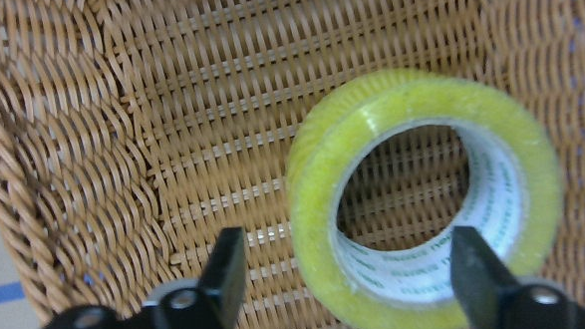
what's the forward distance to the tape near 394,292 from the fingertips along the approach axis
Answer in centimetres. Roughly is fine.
3 cm
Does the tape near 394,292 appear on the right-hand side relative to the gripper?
Yes
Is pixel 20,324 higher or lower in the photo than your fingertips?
Lower
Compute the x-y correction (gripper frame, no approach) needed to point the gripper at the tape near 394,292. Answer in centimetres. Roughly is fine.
2 cm right; 4 cm down
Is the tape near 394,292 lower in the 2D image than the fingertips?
Yes
